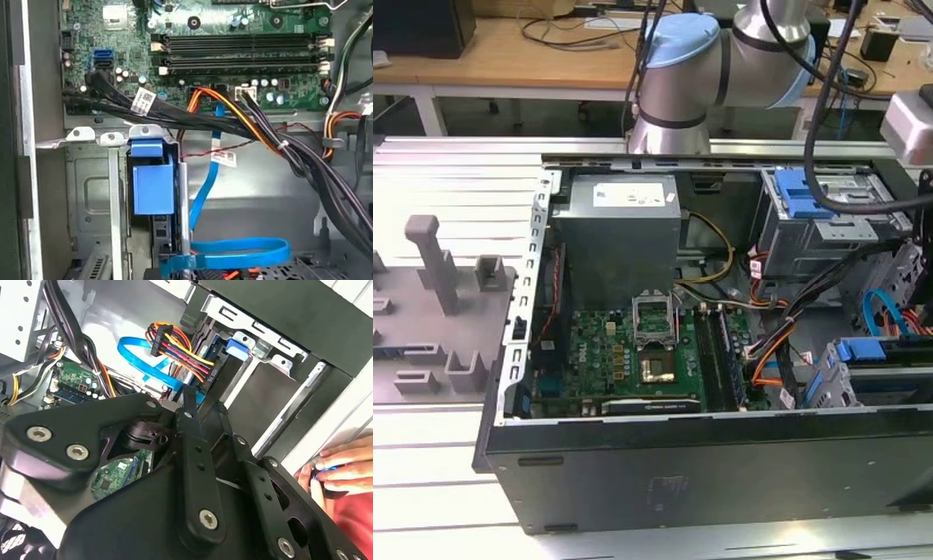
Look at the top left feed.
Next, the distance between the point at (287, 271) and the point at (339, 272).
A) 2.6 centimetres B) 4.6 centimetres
B) 4.6 centimetres
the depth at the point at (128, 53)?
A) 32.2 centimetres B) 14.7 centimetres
A) 32.2 centimetres
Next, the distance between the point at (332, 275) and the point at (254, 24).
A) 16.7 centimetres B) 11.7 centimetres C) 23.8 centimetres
C) 23.8 centimetres
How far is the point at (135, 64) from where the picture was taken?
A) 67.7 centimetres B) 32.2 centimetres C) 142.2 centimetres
B) 32.2 centimetres
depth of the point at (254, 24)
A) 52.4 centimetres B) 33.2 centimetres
B) 33.2 centimetres
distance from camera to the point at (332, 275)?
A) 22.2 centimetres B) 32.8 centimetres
B) 32.8 centimetres
